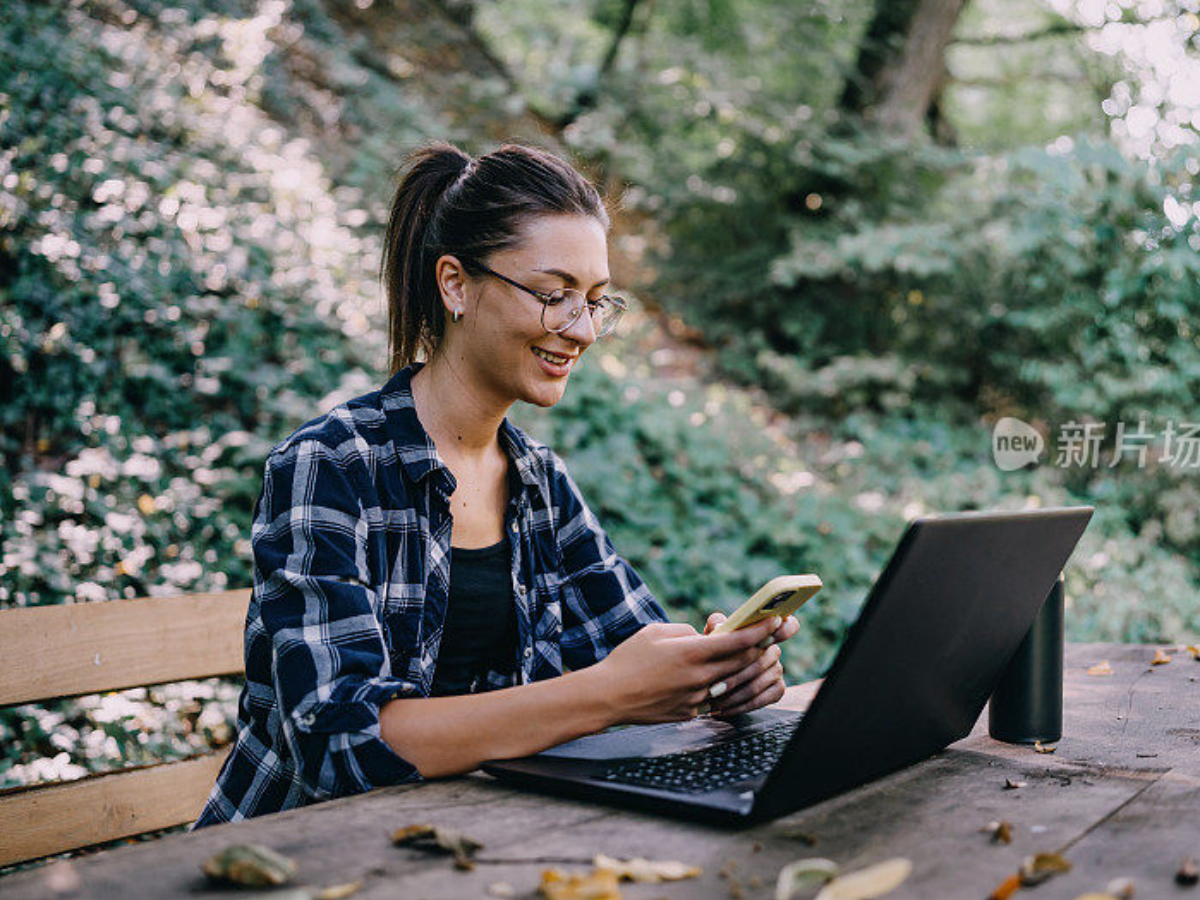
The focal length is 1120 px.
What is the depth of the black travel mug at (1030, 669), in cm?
152.2
